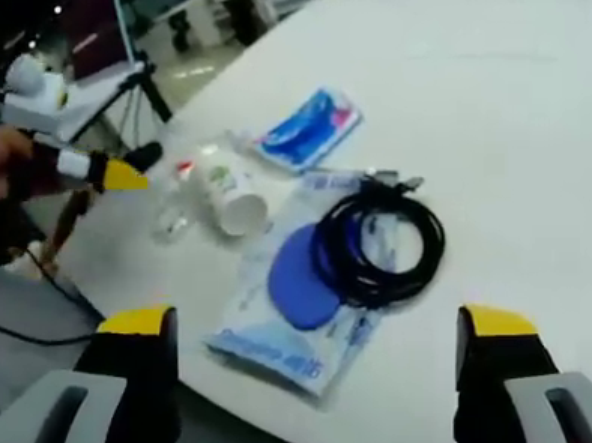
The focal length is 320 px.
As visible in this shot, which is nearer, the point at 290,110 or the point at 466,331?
the point at 466,331

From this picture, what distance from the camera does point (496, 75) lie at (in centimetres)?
36.1

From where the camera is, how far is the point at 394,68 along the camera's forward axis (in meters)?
0.459

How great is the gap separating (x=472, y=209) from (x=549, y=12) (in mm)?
643

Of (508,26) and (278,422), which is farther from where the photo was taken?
(508,26)

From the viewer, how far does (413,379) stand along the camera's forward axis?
194mm

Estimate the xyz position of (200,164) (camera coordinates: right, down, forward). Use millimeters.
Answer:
(-106, -61, 338)

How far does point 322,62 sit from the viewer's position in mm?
561

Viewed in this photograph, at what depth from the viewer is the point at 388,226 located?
0.276 metres

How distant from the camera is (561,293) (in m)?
0.179

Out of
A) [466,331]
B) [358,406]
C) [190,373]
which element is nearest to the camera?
[466,331]

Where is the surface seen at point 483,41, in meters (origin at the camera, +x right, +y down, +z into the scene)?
(0.339, -0.311, 0.432)

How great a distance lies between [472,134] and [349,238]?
19.3cm

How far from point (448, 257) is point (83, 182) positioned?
346 millimetres

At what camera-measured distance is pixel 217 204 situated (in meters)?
0.304

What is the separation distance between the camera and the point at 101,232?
0.441m

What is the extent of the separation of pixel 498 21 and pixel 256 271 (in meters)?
0.663

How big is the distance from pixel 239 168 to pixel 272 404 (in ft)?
0.756

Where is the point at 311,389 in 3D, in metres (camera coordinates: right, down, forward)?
(0.010, 0.116, 0.196)

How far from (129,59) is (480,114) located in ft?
1.863

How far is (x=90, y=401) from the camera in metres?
0.057

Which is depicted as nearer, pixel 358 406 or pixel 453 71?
pixel 358 406

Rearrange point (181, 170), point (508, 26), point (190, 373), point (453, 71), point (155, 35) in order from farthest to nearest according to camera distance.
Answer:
point (155, 35) > point (508, 26) > point (453, 71) > point (181, 170) > point (190, 373)
